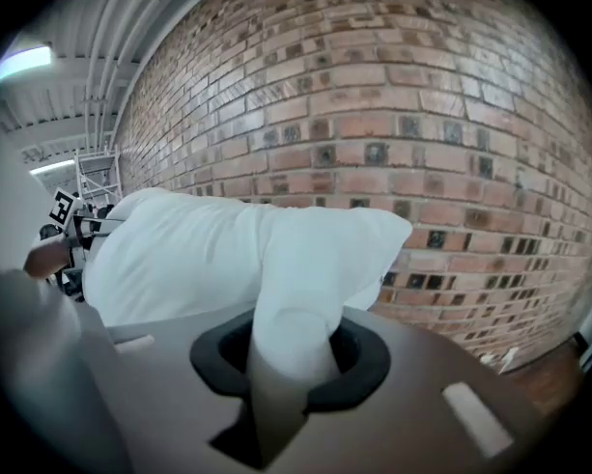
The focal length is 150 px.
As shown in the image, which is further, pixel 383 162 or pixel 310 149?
pixel 310 149

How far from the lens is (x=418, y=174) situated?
0.238 meters

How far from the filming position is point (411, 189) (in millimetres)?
255

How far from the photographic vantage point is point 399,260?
319mm

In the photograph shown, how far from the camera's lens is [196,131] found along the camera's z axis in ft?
1.336

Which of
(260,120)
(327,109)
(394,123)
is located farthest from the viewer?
(260,120)

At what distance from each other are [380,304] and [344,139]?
452mm

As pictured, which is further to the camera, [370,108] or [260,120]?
[260,120]

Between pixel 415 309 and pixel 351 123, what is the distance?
1.726ft

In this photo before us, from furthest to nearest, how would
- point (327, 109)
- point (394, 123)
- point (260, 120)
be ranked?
point (260, 120) → point (327, 109) → point (394, 123)

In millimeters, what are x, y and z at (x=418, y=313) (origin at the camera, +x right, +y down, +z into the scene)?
(370, 236, 341)

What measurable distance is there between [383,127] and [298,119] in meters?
0.192

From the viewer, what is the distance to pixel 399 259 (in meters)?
0.318

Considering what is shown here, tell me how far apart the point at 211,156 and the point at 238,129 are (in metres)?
0.145

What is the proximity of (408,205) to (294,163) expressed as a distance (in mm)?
281

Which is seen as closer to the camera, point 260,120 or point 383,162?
point 383,162

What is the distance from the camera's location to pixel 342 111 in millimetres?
246

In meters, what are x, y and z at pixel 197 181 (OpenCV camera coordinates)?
(-0.391, -0.219, 0.488)

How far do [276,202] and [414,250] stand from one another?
0.375 meters

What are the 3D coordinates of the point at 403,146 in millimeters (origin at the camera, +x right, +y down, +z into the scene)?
(223, -184, 230)

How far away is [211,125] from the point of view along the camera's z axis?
1.232 feet

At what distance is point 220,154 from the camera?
40.3 cm

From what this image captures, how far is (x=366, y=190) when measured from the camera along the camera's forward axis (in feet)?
0.967
